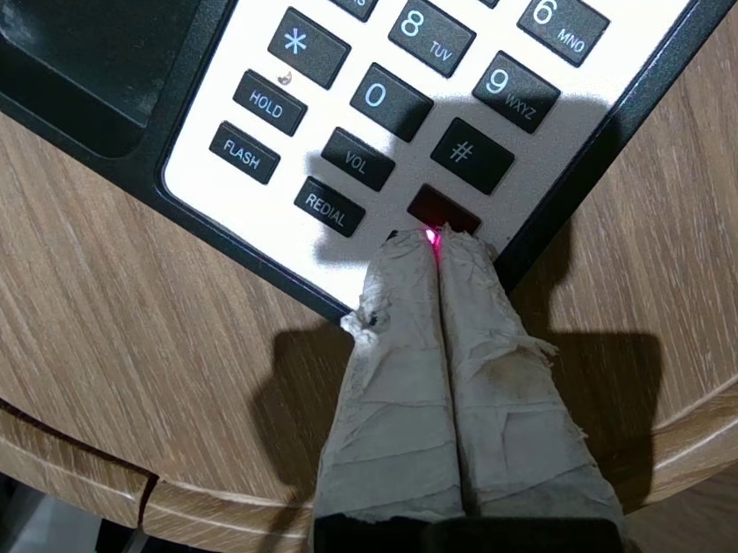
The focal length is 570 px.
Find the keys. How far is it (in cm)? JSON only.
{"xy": [391, 96], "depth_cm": 11.5}
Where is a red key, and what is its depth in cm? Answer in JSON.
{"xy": [446, 209], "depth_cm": 12.2}
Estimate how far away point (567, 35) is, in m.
0.11
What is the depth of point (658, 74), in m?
0.11
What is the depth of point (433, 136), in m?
0.12
